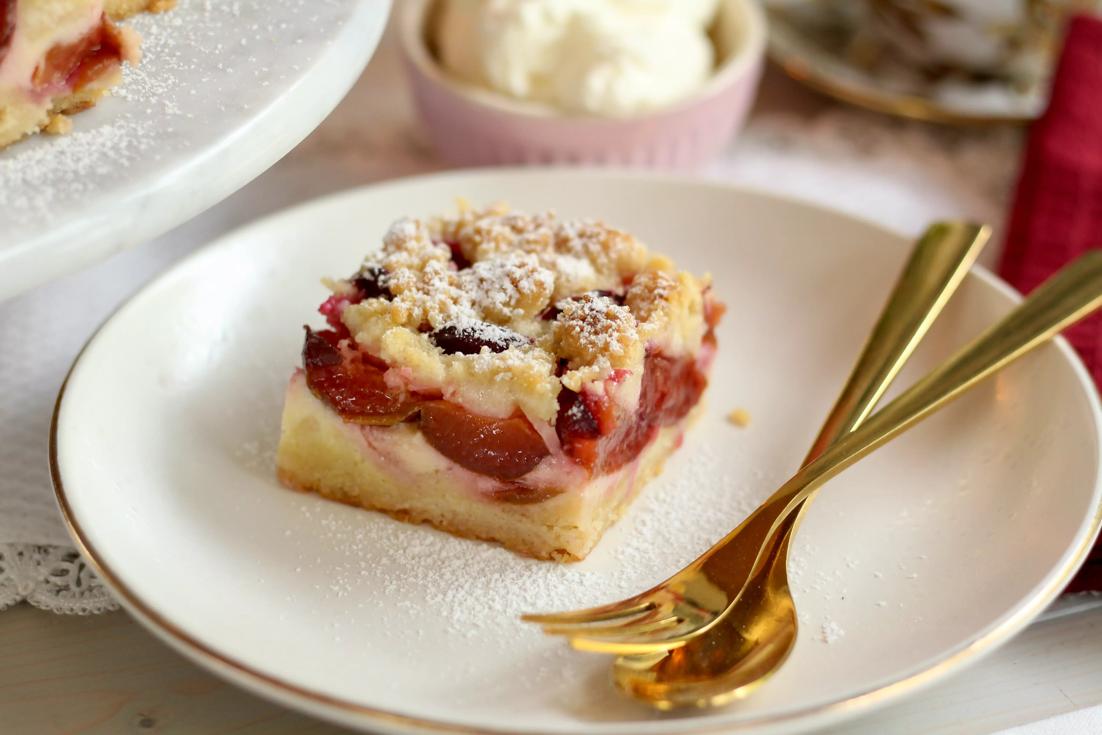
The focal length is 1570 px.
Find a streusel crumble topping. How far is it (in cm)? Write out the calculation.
Pixel: (519, 309)
Endpoints: (331, 289), (701, 315)
Apparent size = √((701 − 331)² + (315 − 289)²) = 371 px
True size ≈ 7.6 cm
Distance = focal length × true size ÷ apparent size = 1570 × 7.6 ÷ 371 = 32.2 cm
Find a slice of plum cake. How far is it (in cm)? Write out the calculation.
Pixel: (499, 377)
Endpoints: (284, 423), (714, 334)
Apparent size = √((714 − 284)² + (423 − 334)²) = 439 px
True size ≈ 8.9 cm
Distance = focal length × true size ÷ apparent size = 1570 × 8.9 ÷ 439 = 31.8 cm
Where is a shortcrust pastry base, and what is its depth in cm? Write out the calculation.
Pixel: (445, 495)
Endpoints: (277, 455), (621, 515)
Apparent size = √((621 − 277)² + (515 − 455)²) = 349 px
True size ≈ 7.2 cm
Distance = focal length × true size ÷ apparent size = 1570 × 7.2 ÷ 349 = 32.4 cm
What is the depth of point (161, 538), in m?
0.31
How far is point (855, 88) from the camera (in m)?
0.48
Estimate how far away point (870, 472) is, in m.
0.34
